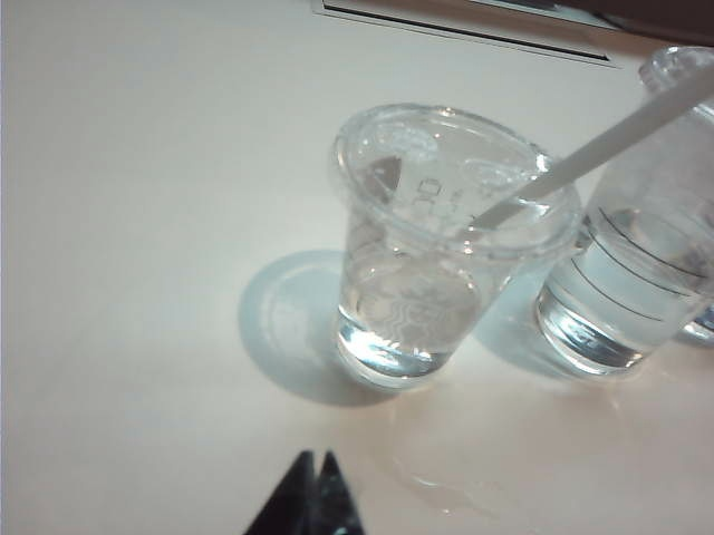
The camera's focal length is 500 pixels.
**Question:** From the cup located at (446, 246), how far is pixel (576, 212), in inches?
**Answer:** 2.3

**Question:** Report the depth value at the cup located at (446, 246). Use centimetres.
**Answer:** 16.3

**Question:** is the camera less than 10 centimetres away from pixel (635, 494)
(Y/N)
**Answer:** N

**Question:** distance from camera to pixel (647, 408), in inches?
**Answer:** 10.6

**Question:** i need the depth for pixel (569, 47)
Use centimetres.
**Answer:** 67.5

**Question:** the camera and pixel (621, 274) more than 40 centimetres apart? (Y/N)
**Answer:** N

